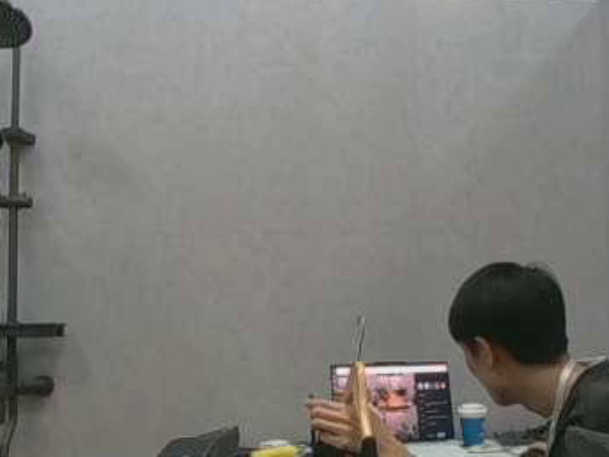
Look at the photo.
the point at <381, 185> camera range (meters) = 1.8
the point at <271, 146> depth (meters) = 1.8
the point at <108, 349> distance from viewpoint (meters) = 1.8
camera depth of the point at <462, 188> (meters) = 1.8
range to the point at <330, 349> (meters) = 1.8
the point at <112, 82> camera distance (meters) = 1.9
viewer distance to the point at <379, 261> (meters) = 1.8
